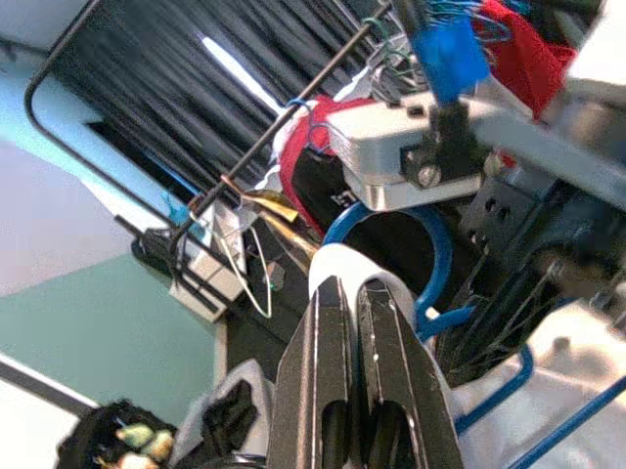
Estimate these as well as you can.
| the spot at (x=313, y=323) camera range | 0.079 meters |
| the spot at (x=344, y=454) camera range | 0.065 meters |
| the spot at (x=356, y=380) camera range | 0.074 meters |
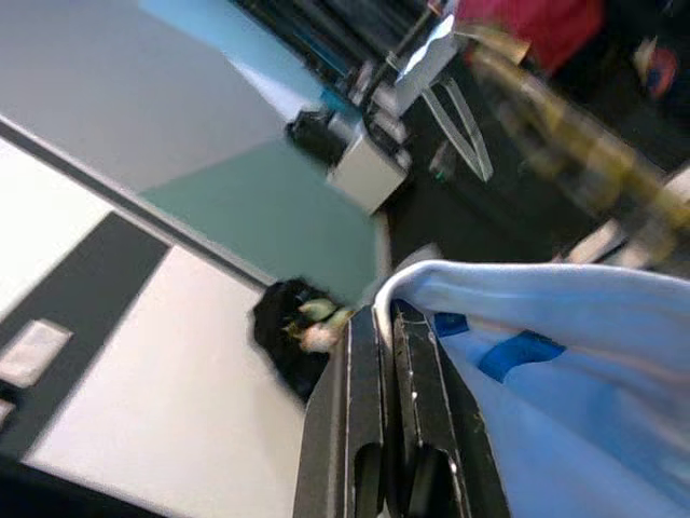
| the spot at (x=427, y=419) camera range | 0.069 meters |
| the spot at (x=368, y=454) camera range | 0.066 meters |
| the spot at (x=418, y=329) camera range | 0.086 meters |
